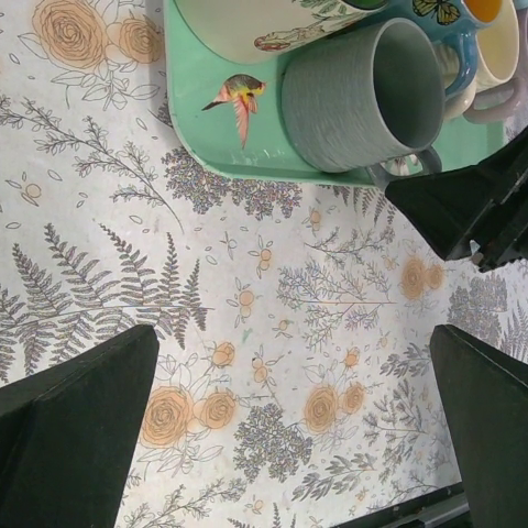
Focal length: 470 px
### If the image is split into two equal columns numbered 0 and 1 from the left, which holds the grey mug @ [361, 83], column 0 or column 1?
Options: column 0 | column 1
column 1

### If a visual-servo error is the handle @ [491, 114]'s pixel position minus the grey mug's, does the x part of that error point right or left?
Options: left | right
right

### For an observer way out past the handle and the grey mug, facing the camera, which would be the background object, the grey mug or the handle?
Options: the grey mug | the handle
the grey mug

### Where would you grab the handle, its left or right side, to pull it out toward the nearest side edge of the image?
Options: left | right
right

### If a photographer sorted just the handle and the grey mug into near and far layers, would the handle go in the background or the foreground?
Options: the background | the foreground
the background

